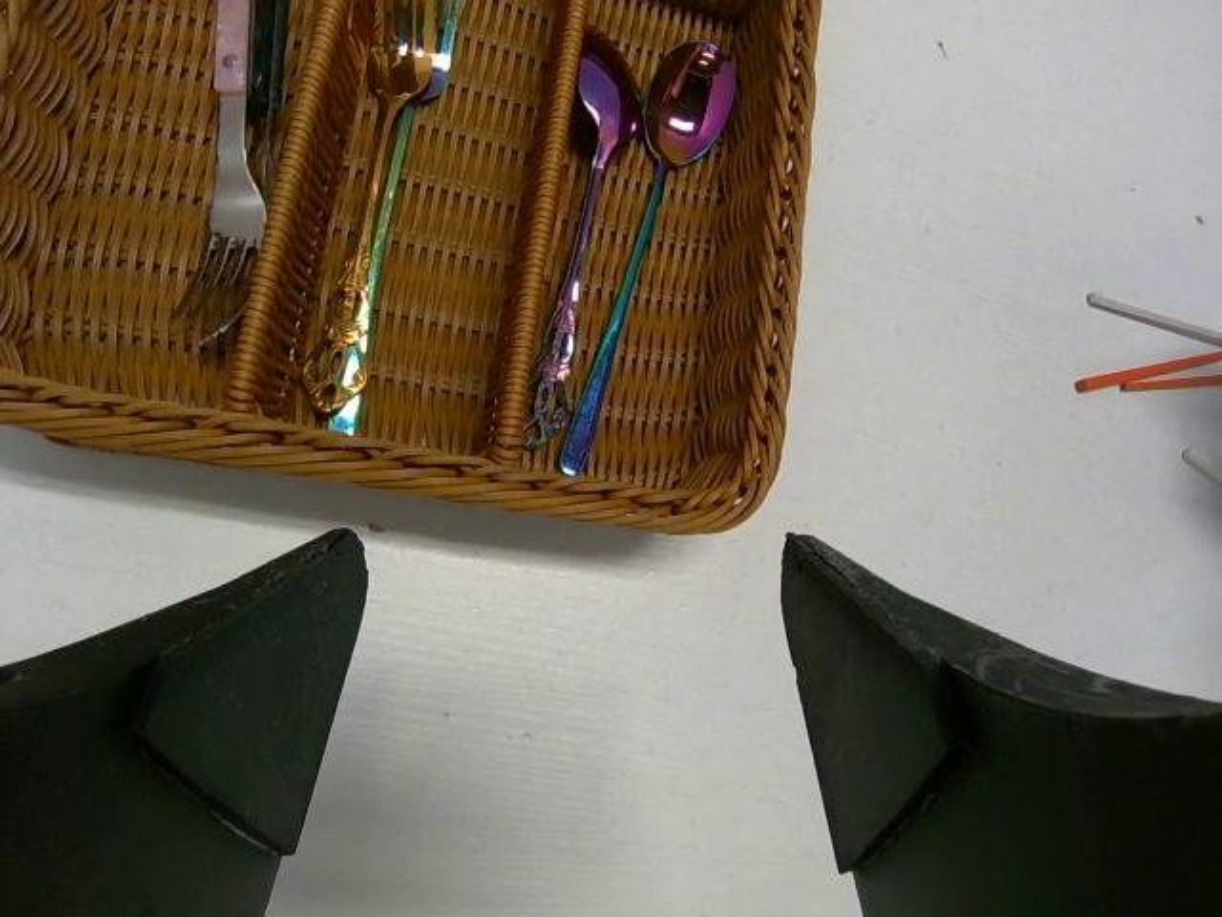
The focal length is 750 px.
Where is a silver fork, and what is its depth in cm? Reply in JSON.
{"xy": [214, 297], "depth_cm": 28.7}
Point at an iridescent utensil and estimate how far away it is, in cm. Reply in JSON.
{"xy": [690, 104], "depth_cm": 33.3}
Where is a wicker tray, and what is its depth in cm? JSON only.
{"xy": [107, 172], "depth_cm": 28.3}
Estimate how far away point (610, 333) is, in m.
0.325
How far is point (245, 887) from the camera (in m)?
0.101
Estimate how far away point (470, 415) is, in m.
0.310
